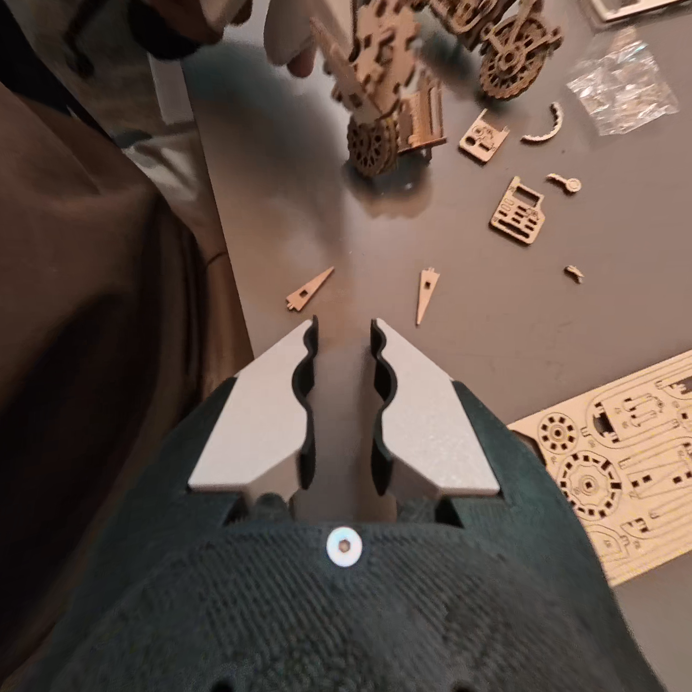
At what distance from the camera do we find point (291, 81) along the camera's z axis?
7.39 inches

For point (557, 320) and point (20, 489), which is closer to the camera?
point (20, 489)

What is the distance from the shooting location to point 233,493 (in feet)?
0.20

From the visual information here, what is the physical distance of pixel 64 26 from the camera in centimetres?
99.6

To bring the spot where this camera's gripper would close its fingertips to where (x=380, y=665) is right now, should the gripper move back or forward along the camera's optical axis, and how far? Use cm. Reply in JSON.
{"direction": "back", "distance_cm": 11.4}

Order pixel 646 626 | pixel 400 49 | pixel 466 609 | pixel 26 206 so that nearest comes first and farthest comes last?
1. pixel 466 609
2. pixel 400 49
3. pixel 26 206
4. pixel 646 626

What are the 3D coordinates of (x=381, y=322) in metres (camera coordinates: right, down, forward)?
(0.015, -0.010, 0.125)

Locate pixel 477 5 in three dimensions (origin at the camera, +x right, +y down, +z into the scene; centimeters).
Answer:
(7.6, -19.6, 16.7)

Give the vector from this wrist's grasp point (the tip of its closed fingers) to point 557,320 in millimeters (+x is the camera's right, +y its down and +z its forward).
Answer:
(125, 0, 19)

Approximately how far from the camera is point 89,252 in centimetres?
13.2

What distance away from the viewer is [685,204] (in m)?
0.19

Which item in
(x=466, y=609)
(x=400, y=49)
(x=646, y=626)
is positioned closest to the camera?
(x=466, y=609)

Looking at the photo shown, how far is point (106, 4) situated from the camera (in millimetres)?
1036

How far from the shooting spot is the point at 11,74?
0.797 ft

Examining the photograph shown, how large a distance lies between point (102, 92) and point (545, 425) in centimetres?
154.9

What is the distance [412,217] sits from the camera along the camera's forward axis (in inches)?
7.00

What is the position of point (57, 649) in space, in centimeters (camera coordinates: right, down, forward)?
(-4.2, 4.4, 4.2)

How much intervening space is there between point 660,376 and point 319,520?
203mm

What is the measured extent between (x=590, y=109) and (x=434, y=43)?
0.11 m

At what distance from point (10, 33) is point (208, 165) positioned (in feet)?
0.83

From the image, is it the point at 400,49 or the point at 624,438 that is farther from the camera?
the point at 624,438

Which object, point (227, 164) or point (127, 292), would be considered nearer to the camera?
point (127, 292)

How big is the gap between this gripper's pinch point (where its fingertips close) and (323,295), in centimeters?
2.6

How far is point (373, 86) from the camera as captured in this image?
0.10 metres

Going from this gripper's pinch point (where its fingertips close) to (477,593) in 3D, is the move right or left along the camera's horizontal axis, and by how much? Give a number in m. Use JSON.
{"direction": "right", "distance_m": 0.020}

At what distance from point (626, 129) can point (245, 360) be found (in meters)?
0.30

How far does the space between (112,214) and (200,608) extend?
177 mm
